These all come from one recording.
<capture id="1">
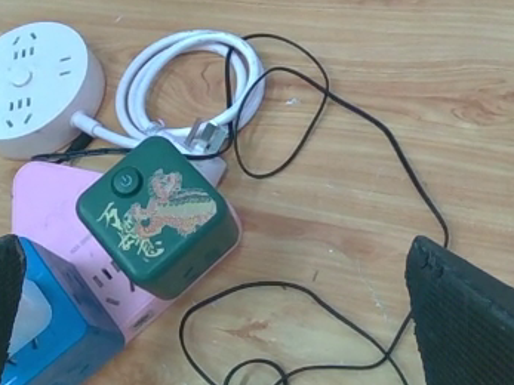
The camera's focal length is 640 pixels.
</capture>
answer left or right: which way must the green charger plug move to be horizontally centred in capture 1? right
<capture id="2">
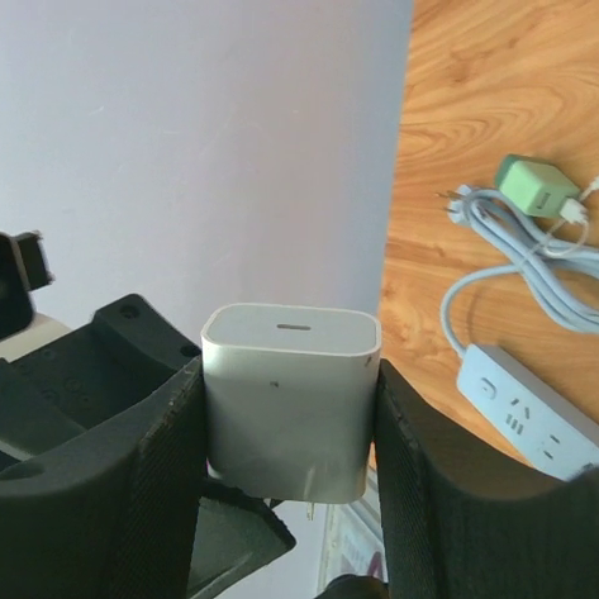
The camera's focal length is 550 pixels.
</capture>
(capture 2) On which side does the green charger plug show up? right
